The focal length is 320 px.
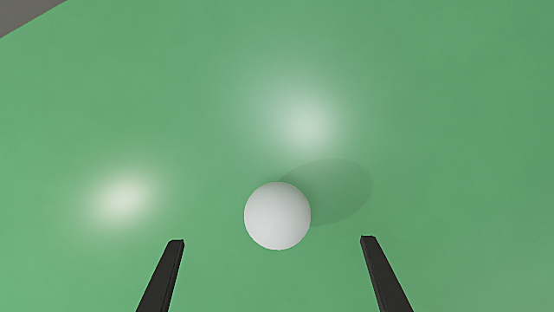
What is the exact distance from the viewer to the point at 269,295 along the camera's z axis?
1.233 ft

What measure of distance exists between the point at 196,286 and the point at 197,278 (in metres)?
0.01

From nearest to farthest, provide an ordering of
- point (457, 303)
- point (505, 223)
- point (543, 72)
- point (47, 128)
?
point (543, 72), point (505, 223), point (457, 303), point (47, 128)

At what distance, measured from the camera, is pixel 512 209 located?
12.76 inches

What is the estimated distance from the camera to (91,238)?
393 mm

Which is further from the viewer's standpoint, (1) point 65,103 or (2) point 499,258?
(1) point 65,103

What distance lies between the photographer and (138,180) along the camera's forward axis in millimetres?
371

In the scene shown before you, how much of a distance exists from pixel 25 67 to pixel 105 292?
0.928 feet

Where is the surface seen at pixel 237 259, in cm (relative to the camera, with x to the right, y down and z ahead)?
(-4.6, 12.0, 37.3)

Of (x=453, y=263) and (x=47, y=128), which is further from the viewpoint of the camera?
(x=47, y=128)

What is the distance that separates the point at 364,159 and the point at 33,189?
0.39m

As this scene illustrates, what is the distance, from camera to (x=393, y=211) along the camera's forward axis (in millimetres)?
340

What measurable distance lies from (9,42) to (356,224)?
433 millimetres

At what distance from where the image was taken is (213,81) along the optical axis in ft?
1.11

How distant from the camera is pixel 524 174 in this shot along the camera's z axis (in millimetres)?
317

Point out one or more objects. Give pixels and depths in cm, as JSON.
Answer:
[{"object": "ball", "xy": [277, 216], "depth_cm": 28.9}]

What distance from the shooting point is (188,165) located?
360mm

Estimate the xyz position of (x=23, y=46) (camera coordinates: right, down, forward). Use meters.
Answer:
(-0.282, -0.122, 0.359)
